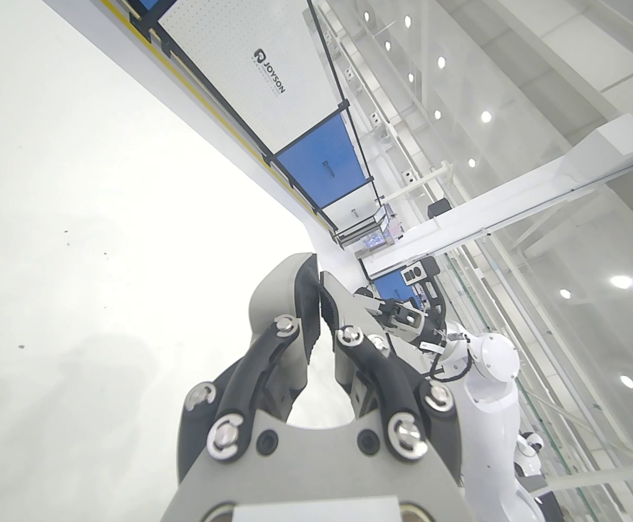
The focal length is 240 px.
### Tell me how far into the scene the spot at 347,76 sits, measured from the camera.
5012 mm.

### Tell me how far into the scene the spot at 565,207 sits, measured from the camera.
3032 mm.

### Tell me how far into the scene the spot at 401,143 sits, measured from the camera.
4887 mm.

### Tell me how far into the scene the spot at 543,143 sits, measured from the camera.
2999 mm.

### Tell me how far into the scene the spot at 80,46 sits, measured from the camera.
274 mm.

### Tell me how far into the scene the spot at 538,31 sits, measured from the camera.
2728 mm.

